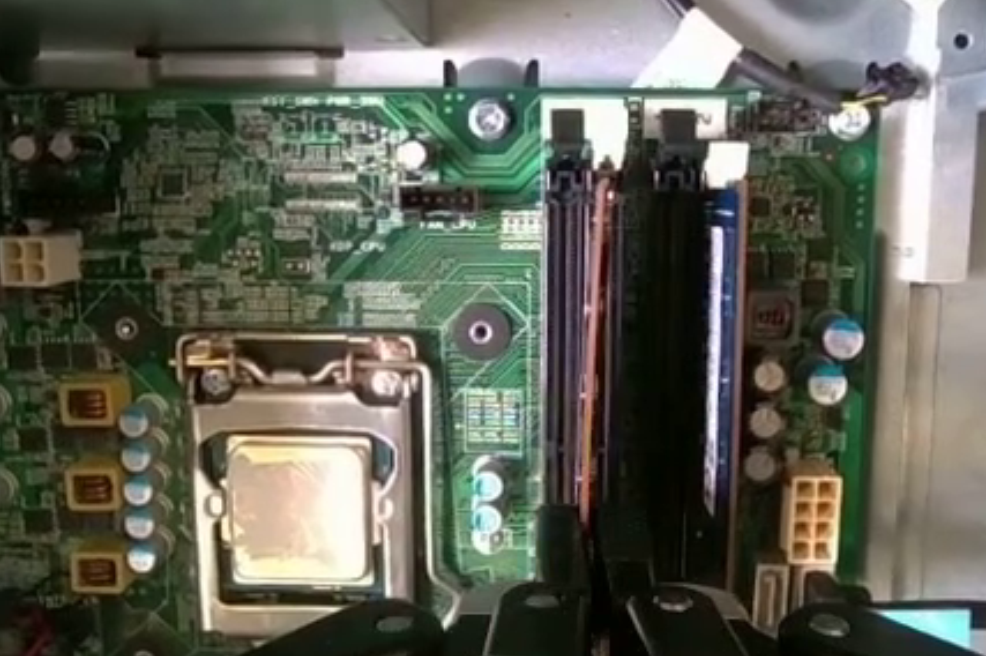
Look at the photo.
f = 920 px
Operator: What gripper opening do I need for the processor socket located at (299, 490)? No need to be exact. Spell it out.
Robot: three centimetres
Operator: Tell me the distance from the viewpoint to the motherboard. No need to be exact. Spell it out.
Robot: nineteen centimetres
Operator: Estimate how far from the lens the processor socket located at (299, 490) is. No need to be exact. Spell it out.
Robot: nineteen centimetres
